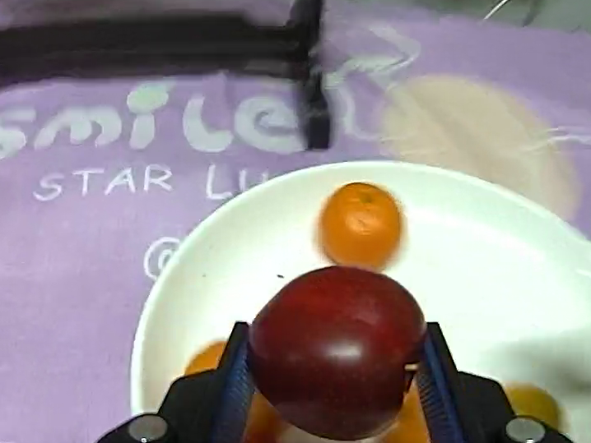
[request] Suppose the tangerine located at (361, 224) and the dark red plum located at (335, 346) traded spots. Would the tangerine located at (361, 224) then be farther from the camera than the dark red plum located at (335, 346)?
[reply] No
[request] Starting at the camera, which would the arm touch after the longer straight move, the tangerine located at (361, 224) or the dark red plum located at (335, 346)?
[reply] The tangerine
